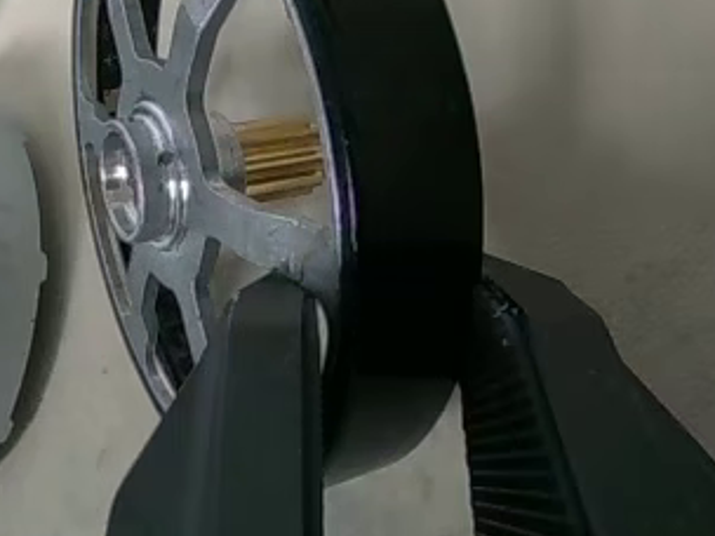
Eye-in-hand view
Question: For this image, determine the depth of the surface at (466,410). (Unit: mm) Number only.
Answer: 87

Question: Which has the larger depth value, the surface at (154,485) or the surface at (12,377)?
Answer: surface at (12,377)

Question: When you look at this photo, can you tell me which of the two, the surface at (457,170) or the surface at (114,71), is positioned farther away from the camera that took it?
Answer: surface at (114,71)

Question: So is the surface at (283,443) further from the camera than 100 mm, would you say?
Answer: no

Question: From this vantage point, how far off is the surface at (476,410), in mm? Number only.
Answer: 84

